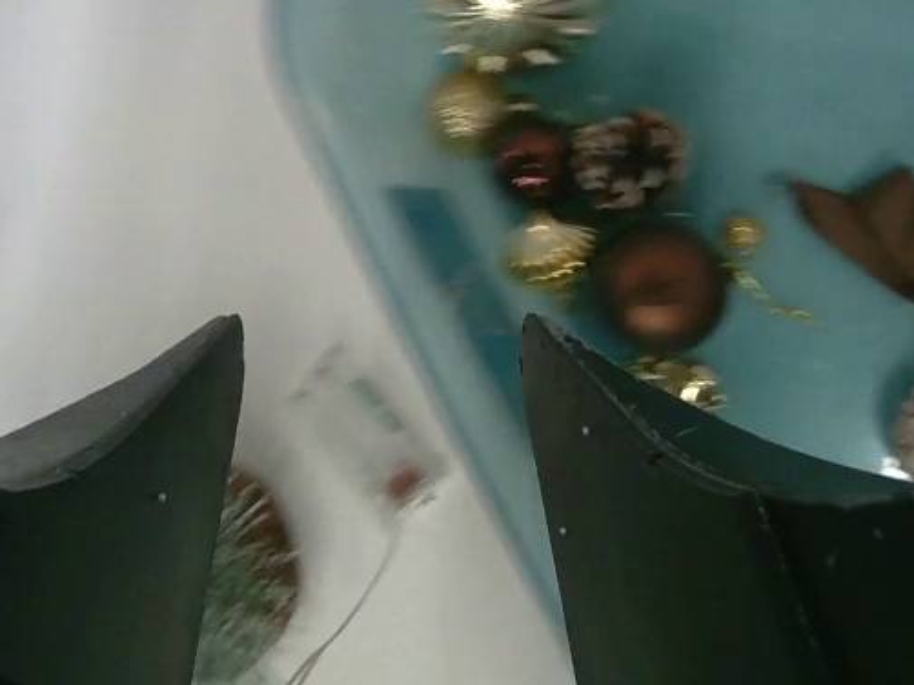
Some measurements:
Would a small pan to the left move the dark ball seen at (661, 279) closer to the edge of the picture?
yes
If the gripper were directly over the dark ball but should be over the brown bow, which way should it shift to correct the error, left or right?
right
To bring the brown bow to the middle of the view, should the viewport pan right or left?
right
